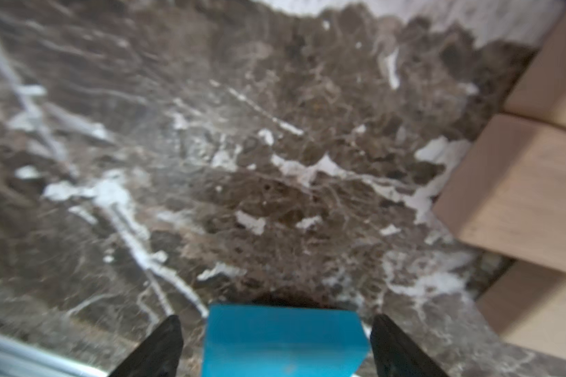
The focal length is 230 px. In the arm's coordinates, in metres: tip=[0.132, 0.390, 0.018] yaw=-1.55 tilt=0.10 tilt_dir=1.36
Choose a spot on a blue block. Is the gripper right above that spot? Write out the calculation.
Blue block: pixel (280, 347)
Where the gripper would land: (277, 329)
Gap right in the picture ≈ 0.002 m
Gap up in the picture ≈ 0.005 m (measured parallel to the ground, though from here the point appears below the landing spot)
Picture right, in the arm's axes = (cos(yaw), sin(yaw)) = (cos(-1.55), sin(-1.55)) = (0.021, -1.000)
Picture up, in the arm's axes = (-sin(yaw), cos(yaw)) = (1.000, 0.021)
Move = gap right × picture right + gap up × picture up = 0.002 × (0.021, -1.000) + 0.005 × (1.000, 0.021) = (0.005, -0.002) m
New position = tip + move = (0.132, 0.390) + (0.005, -0.002) = (0.137, 0.388) m
Length of the move = √(0.005² + (-0.002)²) = 0.005 m
Lined up (within 0.02 m)? 0.005 < 0.02, so yes
